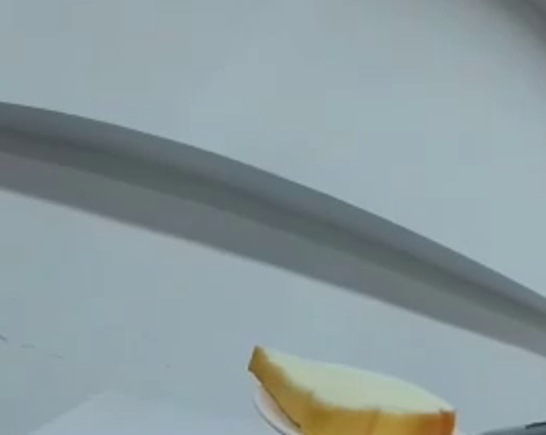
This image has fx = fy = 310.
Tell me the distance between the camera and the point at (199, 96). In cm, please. 79.5 cm
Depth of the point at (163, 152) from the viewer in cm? 82.0 cm
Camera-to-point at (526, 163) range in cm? 92.7 cm
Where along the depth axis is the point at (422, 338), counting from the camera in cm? 81.0 cm
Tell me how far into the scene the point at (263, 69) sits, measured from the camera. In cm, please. 85.0 cm
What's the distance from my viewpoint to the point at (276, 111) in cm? 81.1 cm
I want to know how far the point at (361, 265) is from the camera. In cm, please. 87.3 cm
